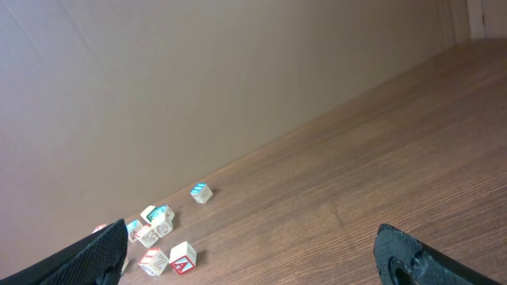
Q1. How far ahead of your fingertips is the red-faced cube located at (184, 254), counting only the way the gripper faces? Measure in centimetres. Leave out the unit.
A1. 20.2

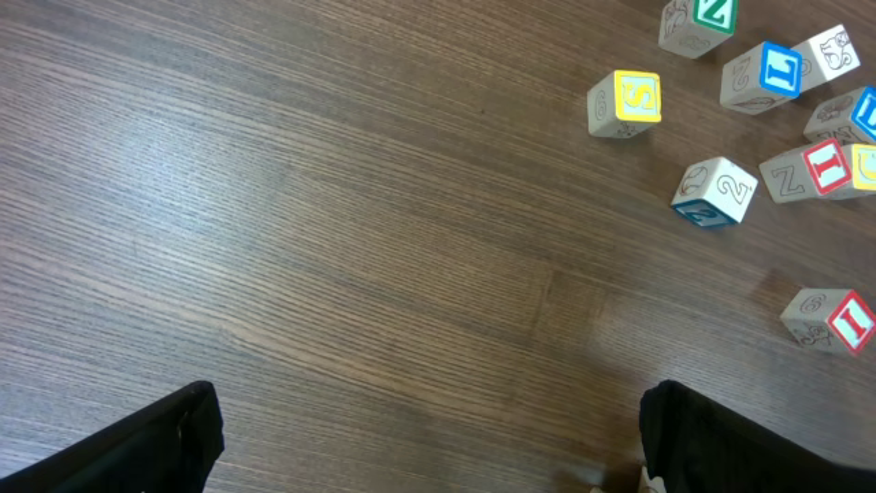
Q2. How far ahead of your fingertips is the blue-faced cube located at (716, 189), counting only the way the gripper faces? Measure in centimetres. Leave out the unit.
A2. 17.9

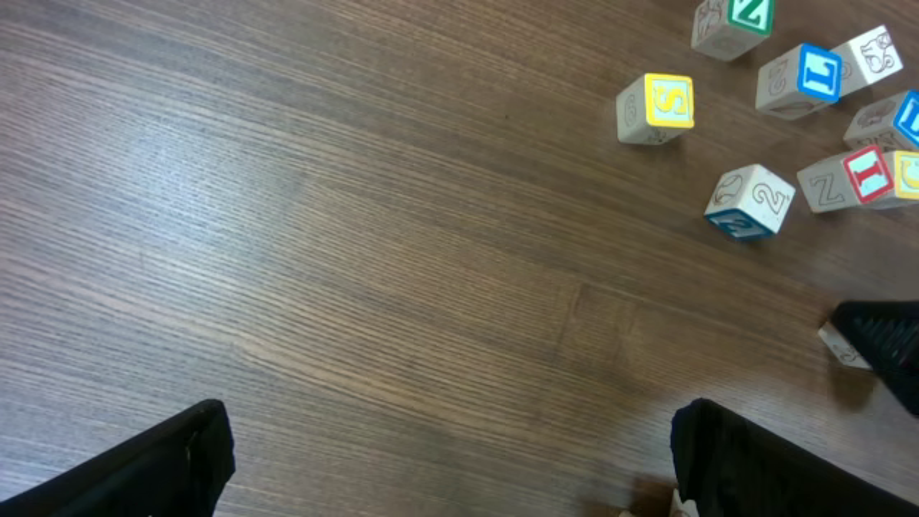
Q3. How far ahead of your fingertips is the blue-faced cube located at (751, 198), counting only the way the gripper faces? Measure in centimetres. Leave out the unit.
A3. 17.8

